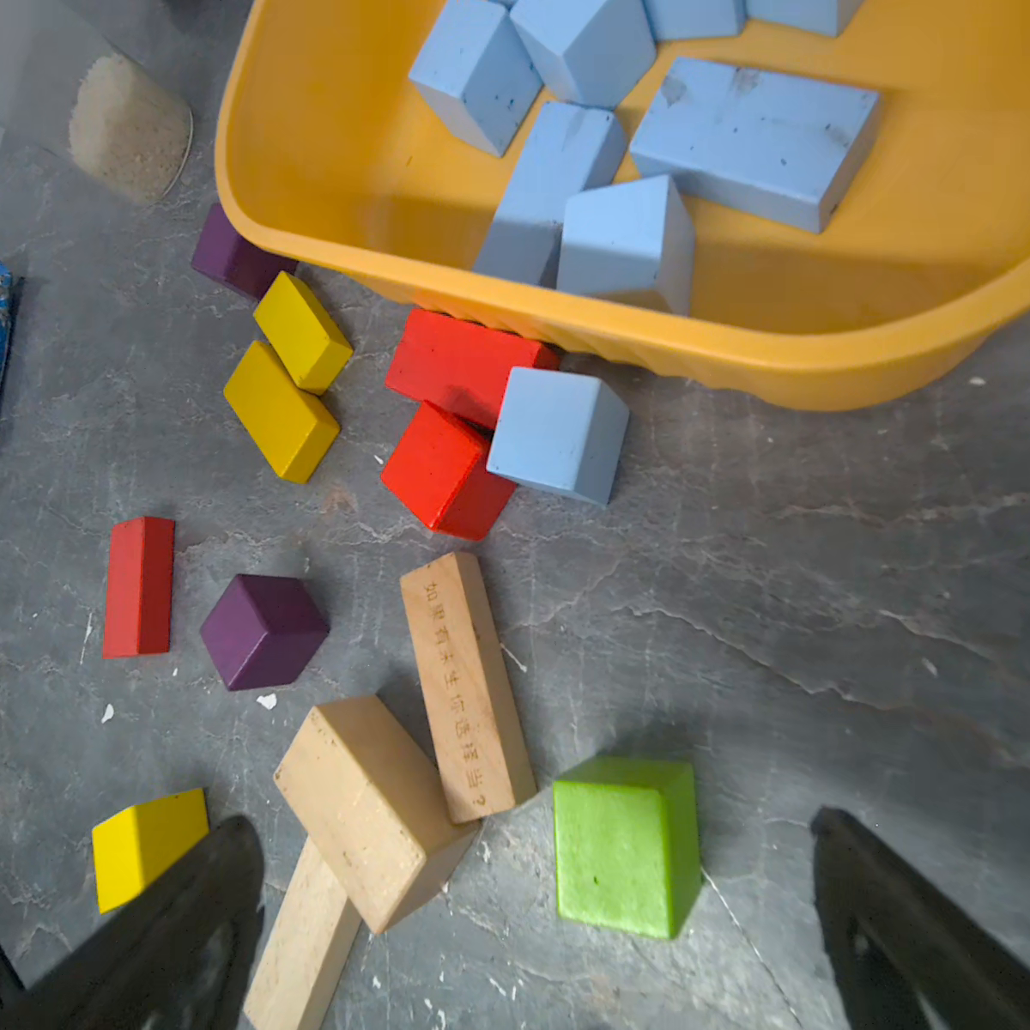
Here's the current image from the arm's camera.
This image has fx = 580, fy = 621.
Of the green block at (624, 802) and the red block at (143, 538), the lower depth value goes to the green block.
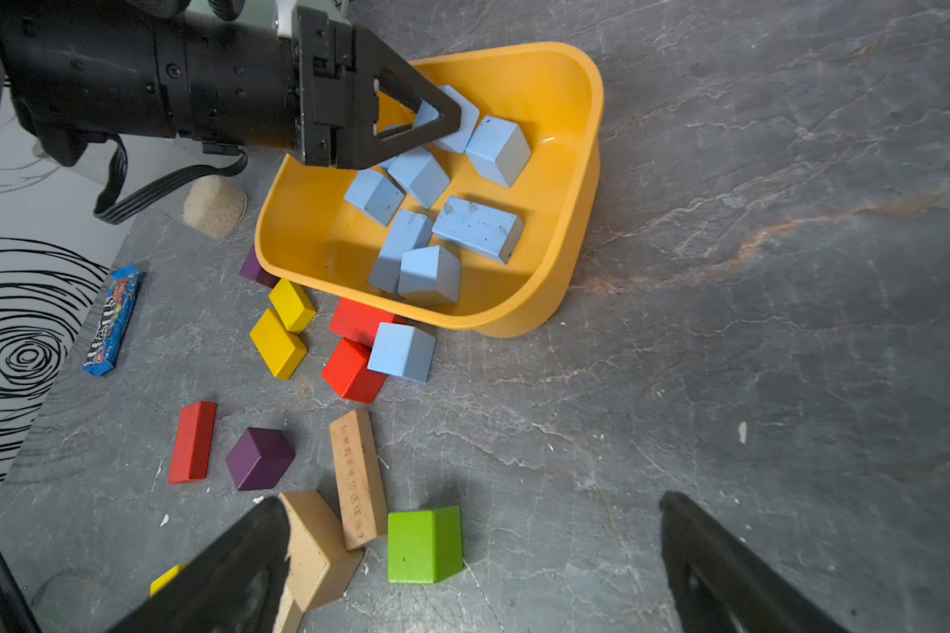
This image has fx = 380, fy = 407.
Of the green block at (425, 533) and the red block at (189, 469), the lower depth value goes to the green block.
